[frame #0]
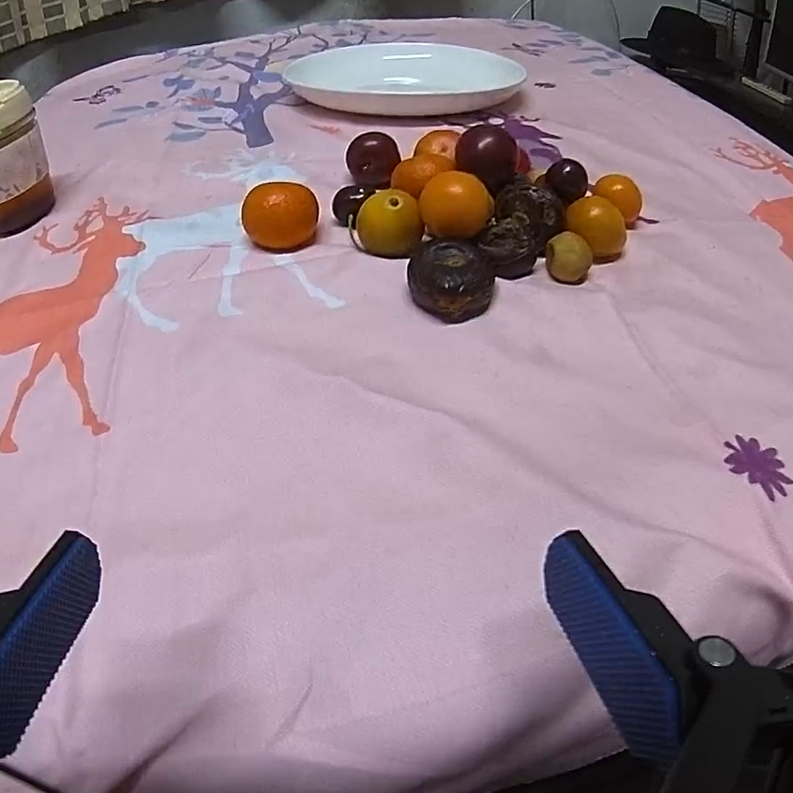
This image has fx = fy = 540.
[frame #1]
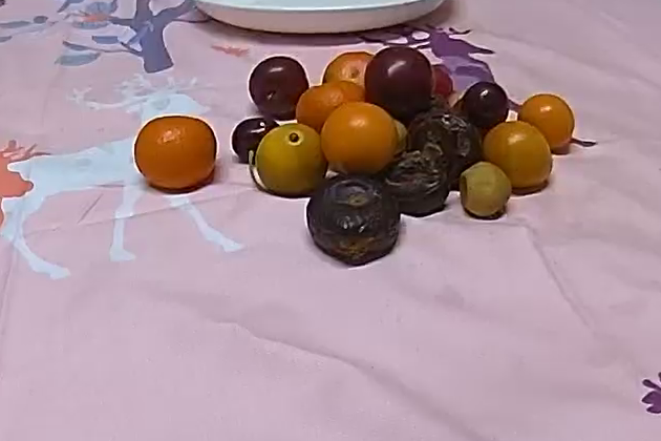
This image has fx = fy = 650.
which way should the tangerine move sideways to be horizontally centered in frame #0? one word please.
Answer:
right
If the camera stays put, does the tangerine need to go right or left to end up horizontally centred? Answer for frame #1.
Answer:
right
